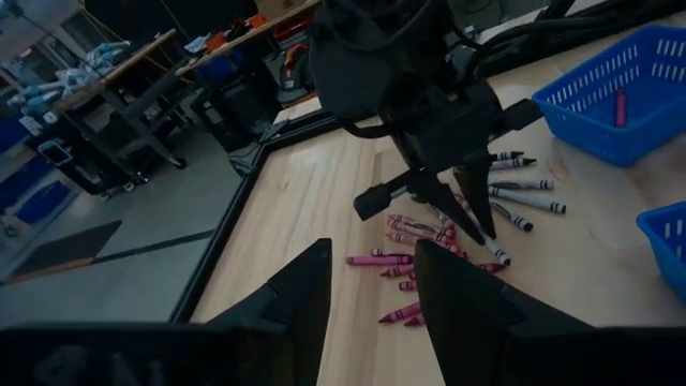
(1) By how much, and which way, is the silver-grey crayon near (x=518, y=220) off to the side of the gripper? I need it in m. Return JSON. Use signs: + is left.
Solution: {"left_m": -0.159}
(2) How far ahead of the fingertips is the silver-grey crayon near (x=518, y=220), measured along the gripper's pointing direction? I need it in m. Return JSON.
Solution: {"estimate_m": 0.214}
